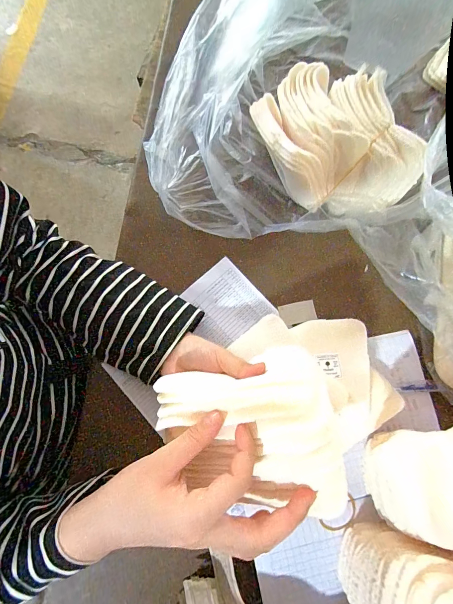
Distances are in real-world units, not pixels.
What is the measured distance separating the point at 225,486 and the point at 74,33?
167.7cm

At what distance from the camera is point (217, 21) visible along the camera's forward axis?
296 millimetres

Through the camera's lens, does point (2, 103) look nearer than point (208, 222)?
No

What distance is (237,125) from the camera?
16.21 inches

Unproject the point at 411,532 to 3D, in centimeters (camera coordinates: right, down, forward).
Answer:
(15.2, 18.9, 24.3)

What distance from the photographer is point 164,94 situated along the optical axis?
0.303 m

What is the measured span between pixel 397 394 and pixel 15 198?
462mm

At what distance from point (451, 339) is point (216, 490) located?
0.300 meters

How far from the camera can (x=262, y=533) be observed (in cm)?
20.3

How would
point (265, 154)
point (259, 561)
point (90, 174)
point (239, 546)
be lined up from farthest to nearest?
point (90, 174), point (265, 154), point (259, 561), point (239, 546)

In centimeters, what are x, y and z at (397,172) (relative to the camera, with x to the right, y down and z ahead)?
(18.7, -14.1, 32.2)

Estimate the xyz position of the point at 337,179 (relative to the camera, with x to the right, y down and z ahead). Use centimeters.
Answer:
(12.6, -13.9, 33.6)

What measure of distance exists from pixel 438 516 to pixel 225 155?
440 millimetres

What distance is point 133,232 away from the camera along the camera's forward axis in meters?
0.397

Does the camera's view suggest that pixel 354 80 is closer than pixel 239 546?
No

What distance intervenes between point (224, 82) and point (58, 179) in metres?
1.024

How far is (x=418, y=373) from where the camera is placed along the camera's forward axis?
366 millimetres

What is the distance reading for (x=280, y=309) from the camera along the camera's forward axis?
37.8 centimetres

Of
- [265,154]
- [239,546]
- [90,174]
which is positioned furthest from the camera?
[90,174]

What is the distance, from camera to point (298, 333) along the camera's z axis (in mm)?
366

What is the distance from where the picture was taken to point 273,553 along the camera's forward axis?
0.324 metres

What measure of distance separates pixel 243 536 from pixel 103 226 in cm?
117.4

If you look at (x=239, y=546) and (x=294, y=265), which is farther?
(x=294, y=265)
